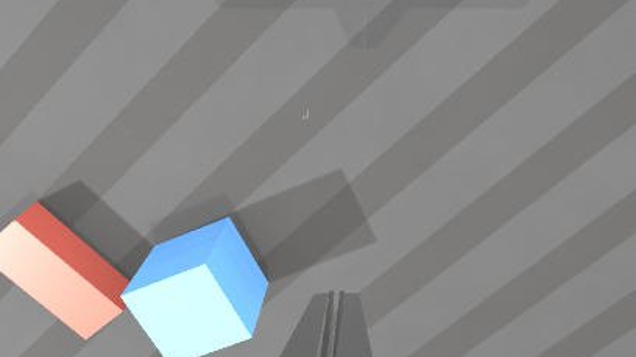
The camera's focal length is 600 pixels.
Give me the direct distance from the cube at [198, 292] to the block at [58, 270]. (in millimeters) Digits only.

70

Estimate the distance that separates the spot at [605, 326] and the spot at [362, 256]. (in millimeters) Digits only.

123

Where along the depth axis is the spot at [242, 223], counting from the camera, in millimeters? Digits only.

273

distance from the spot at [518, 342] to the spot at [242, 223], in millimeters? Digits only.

145

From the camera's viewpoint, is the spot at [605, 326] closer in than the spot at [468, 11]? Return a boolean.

false

